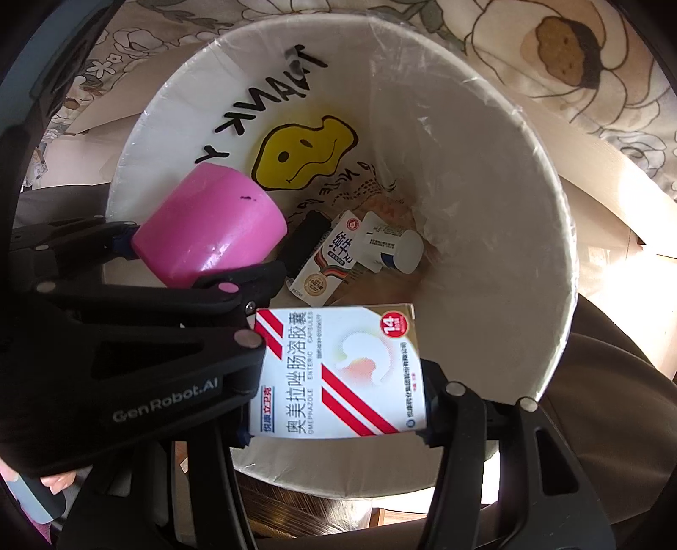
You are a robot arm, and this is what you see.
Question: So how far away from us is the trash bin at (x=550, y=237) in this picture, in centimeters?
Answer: The depth is 7.1 cm.

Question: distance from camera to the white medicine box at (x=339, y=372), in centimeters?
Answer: I'd estimate 7.5 cm.

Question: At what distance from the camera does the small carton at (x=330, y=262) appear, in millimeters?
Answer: Maybe 311 mm.

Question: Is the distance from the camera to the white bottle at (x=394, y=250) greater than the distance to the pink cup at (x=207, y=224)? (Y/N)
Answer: Y

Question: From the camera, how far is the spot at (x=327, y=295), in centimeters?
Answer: It's about 31.7 cm away.

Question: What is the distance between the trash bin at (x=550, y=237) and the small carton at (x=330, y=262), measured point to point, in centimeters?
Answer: Around 25.5 cm.

